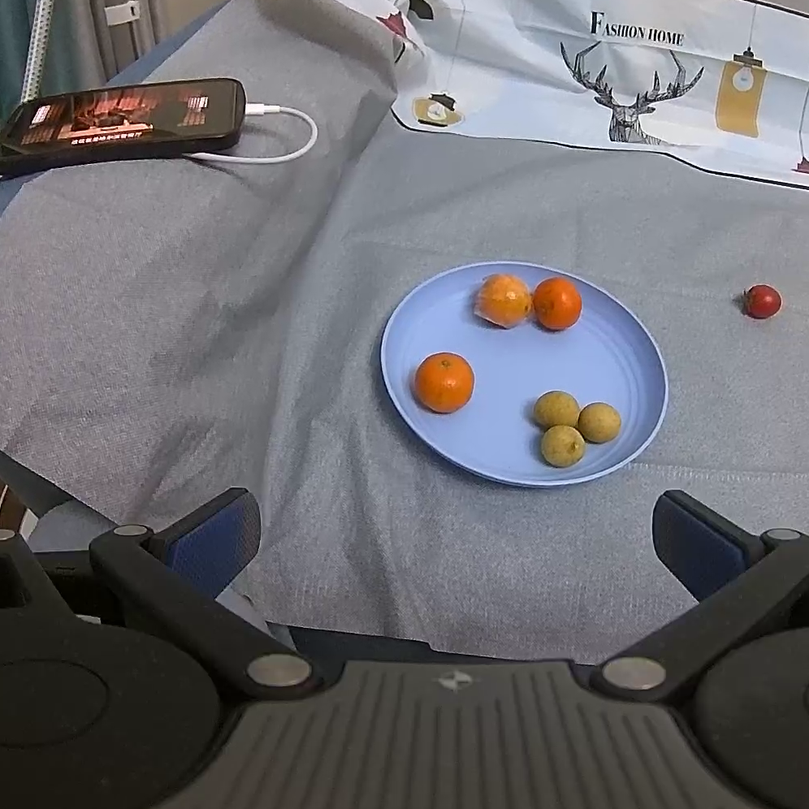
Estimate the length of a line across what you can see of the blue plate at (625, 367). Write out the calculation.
Actual size ≈ 19.6 cm
Edge pixels: (381, 334), (664, 417)
Size in pixels = √((664 - 381)² + (417 - 334)²) = 295 px
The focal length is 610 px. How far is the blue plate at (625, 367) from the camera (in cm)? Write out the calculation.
Distance = focal length · actual size / size in pixels = 610 · 19.6 / 295 = 40.5 cm
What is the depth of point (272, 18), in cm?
42.9
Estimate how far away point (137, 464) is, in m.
0.234
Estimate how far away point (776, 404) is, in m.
0.427
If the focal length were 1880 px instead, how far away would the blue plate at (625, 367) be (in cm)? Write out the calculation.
Distance = focal length · actual size / size in pixels = 1880 · 19.6 / 295 = 124.9 cm
